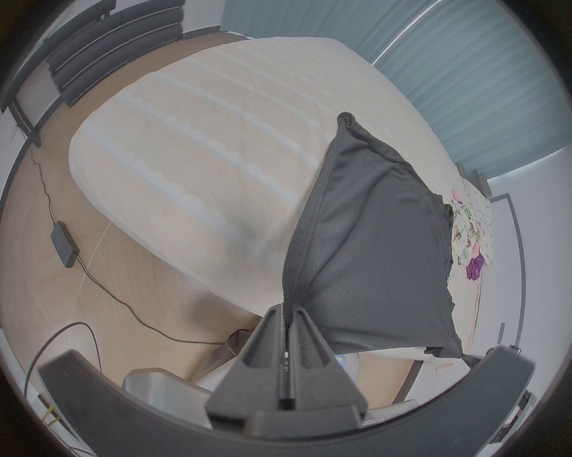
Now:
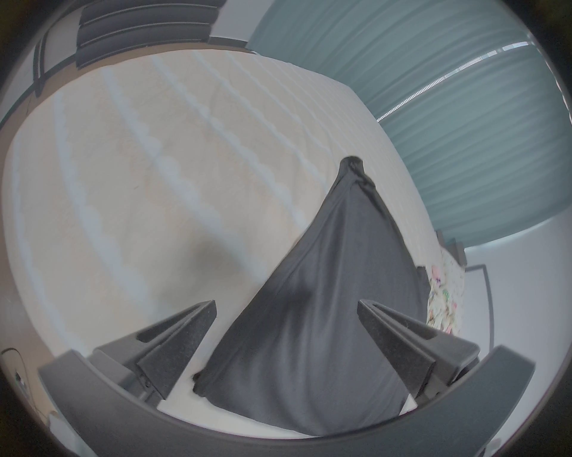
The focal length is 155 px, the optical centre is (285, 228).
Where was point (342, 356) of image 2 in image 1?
[380, 221]
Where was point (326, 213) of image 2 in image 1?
[344, 133]
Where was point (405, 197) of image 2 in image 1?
[412, 127]
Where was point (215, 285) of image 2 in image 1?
[296, 168]
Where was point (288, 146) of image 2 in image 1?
[307, 98]
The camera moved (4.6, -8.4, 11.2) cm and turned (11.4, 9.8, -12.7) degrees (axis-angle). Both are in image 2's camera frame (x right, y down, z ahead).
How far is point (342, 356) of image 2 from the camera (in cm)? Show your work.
Match in image 1: (380, 221)
Lens distortion: too large to triangulate
Depth ≈ 14.5 cm
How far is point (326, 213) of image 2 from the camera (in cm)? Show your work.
Match in image 1: (344, 133)
Lens distortion: too large to triangulate
Depth ≈ 19.5 cm
